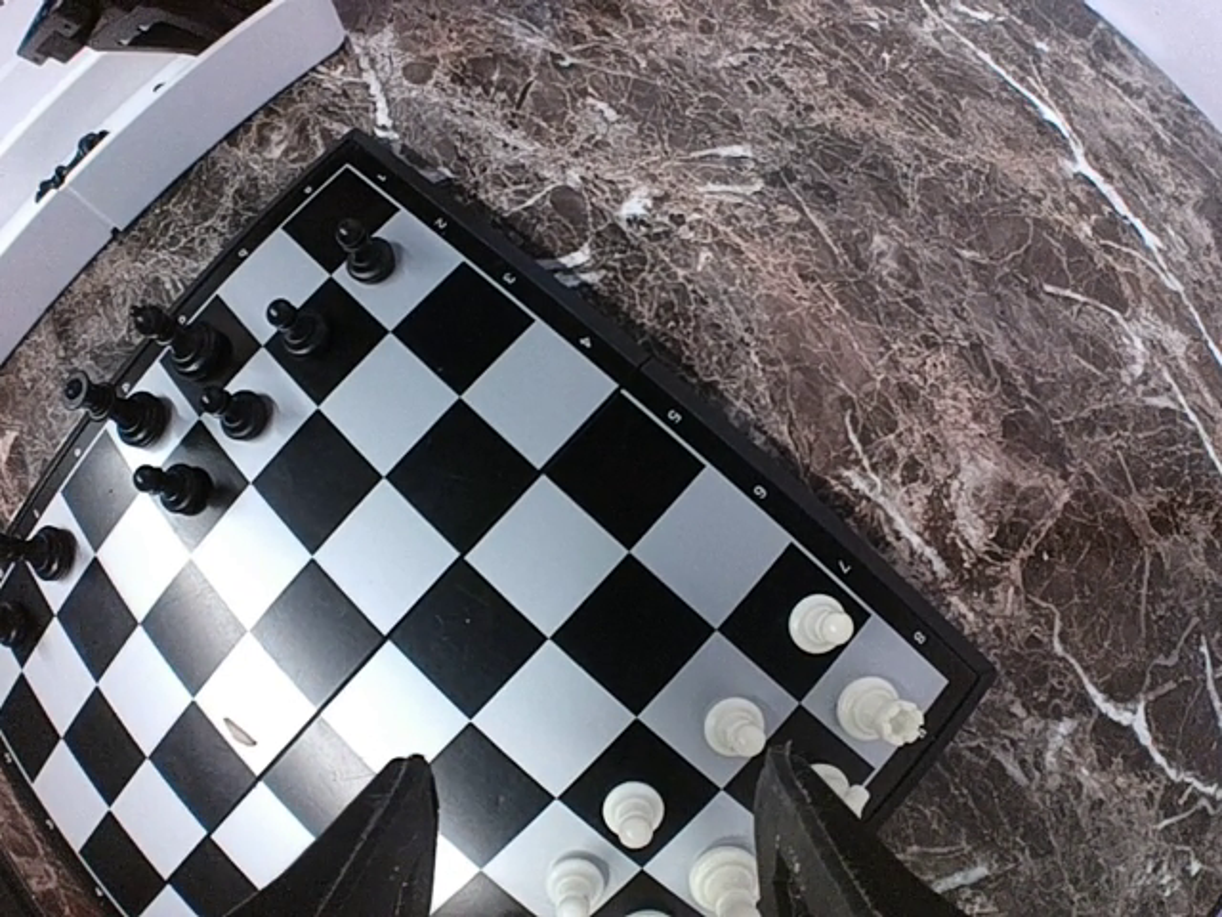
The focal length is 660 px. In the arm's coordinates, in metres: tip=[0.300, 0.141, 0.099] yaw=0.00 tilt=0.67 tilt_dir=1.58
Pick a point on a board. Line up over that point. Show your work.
Board: pixel (493, 554)
Spot straight below the gripper: (599, 716)
Gap right in the image ≈ -0.029 m
Gap up in the image ≈ 0.044 m
Image right, in the arm's axes = (cos(yaw), sin(yaw)) = (cos(0.00), sin(0.00)) = (1.000, 0.000)
Image up, in the arm's axes = (-sin(yaw), cos(yaw)) = (0.000, 1.000)
Move = gap right × image right + gap up × image up = -0.029 × (1.000, 0.000) + 0.044 × (0.000, 1.000) = (-0.029, 0.044) m
Target = tip + move = (0.300, 0.141) + (-0.029, 0.044) = (0.271, 0.185) m
Length of the move = √((-0.029)² + 0.044²) = 0.053 m
Lined up to begin with (within 0.02 m)? 0.053 ≥ 0.02, so no
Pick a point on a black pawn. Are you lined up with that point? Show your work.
Black pawn: pixel (142, 415)
Spot straight below the gripper: (599, 716)
Gap right in the image ≈ -0.148 m
Gap up in the image ≈ 0.085 m
Image right, in the arm's axes = (cos(yaw), sin(yaw)) = (cos(0.00), sin(0.00)) = (1.000, 0.000)
Image up, in the arm's axes = (-sin(yaw), cos(yaw)) = (0.000, 1.000)
Move = gap right × image right + gap up × image up = -0.148 × (1.000, 0.000) + 0.085 × (0.000, 1.000) = (-0.148, 0.085) m
Target = tip + move = (0.300, 0.141) + (-0.148, 0.085) = (0.152, 0.226) m
Length of the move = √((-0.148)² + 0.085²) = 0.171 m
Lined up (within 0.02 m)? 0.171 ≥ 0.02, so no
